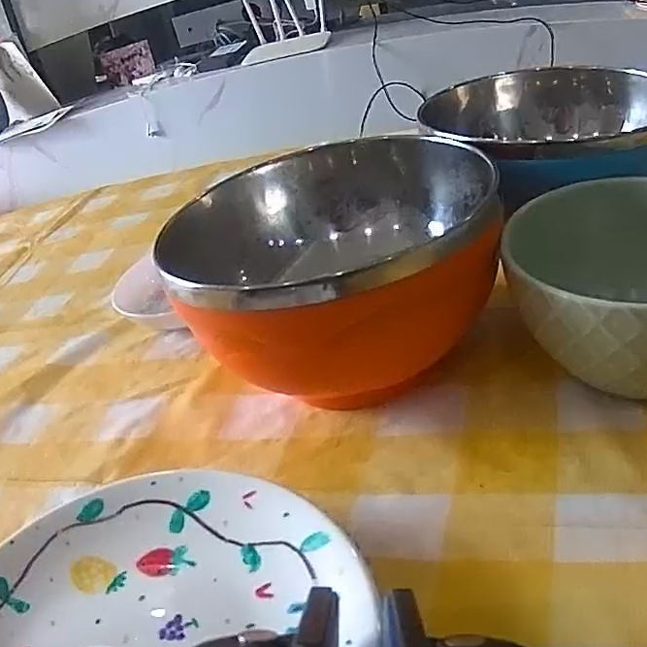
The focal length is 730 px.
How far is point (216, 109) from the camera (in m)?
1.496
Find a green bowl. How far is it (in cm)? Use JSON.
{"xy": [645, 284], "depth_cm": 25.8}
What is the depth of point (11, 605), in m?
0.193
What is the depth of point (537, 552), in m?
0.200
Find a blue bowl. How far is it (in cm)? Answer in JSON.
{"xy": [500, 109], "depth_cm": 33.2}
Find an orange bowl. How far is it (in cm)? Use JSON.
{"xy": [365, 302], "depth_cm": 21.0}
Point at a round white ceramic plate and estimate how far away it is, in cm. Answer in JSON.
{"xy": [149, 565], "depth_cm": 19.8}
